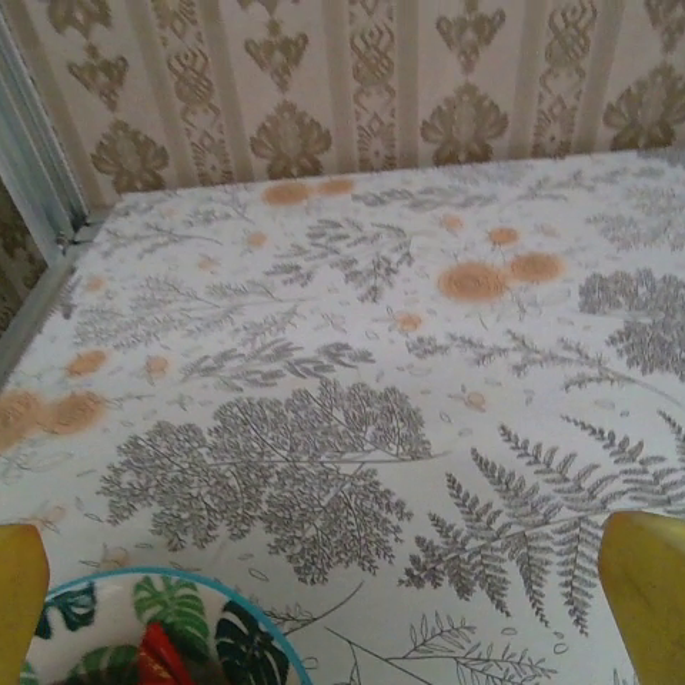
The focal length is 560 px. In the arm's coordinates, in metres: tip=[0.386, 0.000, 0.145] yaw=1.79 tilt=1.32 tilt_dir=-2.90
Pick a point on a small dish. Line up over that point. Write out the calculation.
Small dish: at (234, 642)
Spot straight below the gripper: below the picture
Offset right in the picture ≈ -0.035 m
Offset up in the picture ≈ 0.018 m
Picture right, in the arm's axes = (cos(yaw), sin(yaw)) = (cos(1.79), sin(1.79)) = (-0.217, 0.976)
Picture up, in the arm's axes = (-sin(yaw), cos(yaw)) = (-0.976, -0.217)
Move = offset right · picture right + offset up · picture up = -0.035 · (-0.217, 0.976) + 0.018 · (-0.976, -0.217) = (-0.010, -0.038) m
Goal = tip + move = (0.386, 0.000) + (-0.010, -0.038) = (0.376, -0.038) m
Distance to move = √((-0.010)² + (-0.038)²) = 0.039 m
Lined up before the move (within 0.02 m)? 0.039 ≥ 0.02, so no
